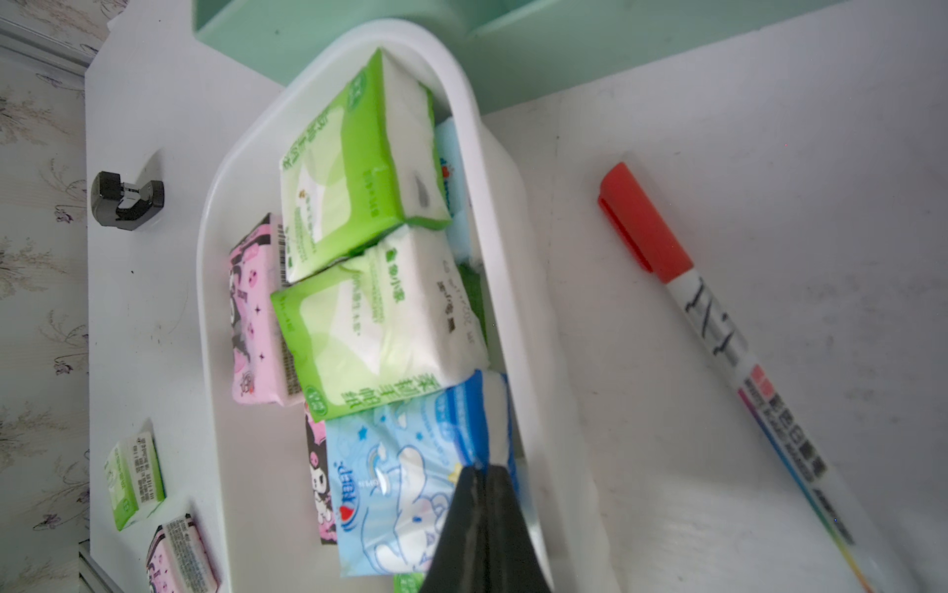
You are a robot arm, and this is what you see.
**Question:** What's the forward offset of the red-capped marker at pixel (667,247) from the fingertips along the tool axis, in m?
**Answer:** Approx. 0.043 m.

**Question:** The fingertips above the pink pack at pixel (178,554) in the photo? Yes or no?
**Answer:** Yes.

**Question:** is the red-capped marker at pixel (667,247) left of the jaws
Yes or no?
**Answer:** No

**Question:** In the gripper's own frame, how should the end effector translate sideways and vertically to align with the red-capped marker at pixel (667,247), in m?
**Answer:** In the tool frame, pointing the fingers straight at the red-capped marker at pixel (667,247) calls for a shift of 0.063 m to the right and 0.052 m up.

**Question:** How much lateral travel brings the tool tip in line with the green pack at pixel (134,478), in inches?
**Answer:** Roughly 13.5 in to the left for the green pack at pixel (134,478).

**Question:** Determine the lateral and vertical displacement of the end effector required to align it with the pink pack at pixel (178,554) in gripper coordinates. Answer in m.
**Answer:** To line the gripper up with the pink pack at pixel (178,554) in its own frame, it should move 0.252 m to the left and 0.220 m down.

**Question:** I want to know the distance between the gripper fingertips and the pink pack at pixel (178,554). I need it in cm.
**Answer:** roughly 34.8 cm

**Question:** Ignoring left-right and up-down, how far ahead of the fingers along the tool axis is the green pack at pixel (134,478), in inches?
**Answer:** Approximately 6.2 in.

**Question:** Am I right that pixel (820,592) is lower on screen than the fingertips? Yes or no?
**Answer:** Yes.

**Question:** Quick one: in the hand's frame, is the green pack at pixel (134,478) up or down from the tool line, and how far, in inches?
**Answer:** In the gripper's frame, the vertical correction needed to align with the green pack at pixel (134,478) is 8.5 in down.

